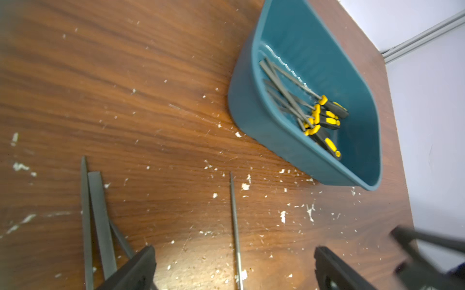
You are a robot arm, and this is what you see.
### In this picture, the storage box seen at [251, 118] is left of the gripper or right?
right

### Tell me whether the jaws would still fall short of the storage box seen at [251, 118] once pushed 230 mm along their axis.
no

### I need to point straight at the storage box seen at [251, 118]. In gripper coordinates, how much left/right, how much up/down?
18 mm right, 48 mm up

